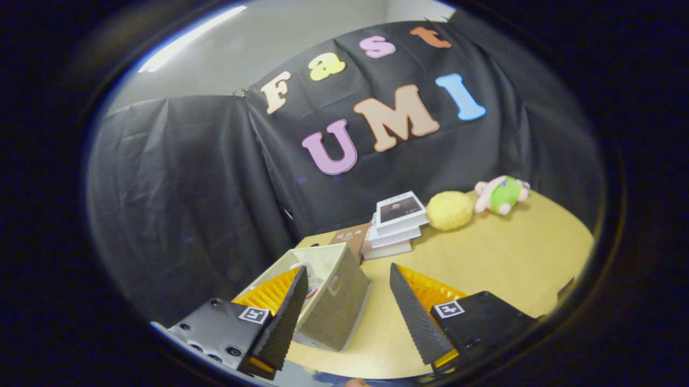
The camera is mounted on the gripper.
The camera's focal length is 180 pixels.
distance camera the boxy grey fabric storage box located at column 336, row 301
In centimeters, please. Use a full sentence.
From where the picture was taken, the boxy grey fabric storage box located at column 336, row 301 is about 28.9 cm away.

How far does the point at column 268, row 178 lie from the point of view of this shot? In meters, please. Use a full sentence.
From the viewpoint of this photo, the point at column 268, row 178 is 1.126 m away.

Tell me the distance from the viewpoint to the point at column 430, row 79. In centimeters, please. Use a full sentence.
The point at column 430, row 79 sits 70.4 cm from the camera.

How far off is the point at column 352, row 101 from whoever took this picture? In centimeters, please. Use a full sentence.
In camera coordinates, the point at column 352, row 101 has a depth of 90.6 cm.

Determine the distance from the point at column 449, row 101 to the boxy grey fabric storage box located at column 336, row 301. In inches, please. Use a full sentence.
Between the point at column 449, row 101 and the boxy grey fabric storage box located at column 336, row 301, the distance is 44.4 in.

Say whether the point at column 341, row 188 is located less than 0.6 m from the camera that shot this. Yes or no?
no

